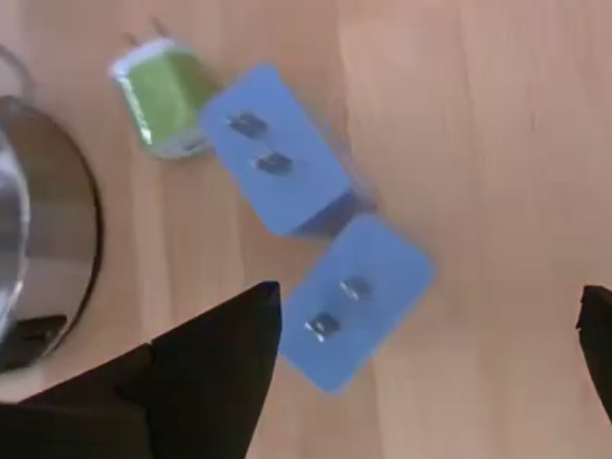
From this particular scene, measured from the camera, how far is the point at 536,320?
0.171 m

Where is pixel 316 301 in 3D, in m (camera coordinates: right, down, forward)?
(0.004, 0.021, 0.145)

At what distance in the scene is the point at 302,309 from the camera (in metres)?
0.147

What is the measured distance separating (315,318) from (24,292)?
0.113 m

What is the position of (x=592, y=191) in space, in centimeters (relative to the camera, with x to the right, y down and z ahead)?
(10.3, -1.4, 16.7)

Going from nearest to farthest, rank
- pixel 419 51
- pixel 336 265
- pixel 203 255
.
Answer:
pixel 336 265 < pixel 419 51 < pixel 203 255

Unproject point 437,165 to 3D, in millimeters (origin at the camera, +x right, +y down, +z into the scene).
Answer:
(50, -24, 184)

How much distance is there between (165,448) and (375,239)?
3.36 inches

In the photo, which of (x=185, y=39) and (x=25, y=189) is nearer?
(x=25, y=189)

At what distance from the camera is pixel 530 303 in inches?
6.75

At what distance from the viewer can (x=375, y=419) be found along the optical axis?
18.6cm

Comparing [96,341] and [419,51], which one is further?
[96,341]

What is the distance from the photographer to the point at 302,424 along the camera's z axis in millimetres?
195

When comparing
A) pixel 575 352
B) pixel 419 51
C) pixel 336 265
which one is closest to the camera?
pixel 336 265

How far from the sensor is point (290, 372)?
0.646 ft

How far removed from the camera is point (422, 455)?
0.181 metres

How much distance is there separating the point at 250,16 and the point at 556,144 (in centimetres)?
13.3

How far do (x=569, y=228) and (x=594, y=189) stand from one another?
0.017 metres

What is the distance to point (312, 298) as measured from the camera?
14.6cm

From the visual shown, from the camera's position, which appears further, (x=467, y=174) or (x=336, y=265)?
(x=467, y=174)

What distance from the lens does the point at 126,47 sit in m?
0.226

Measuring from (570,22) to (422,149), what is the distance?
0.073m

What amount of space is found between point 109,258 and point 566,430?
7.50 inches
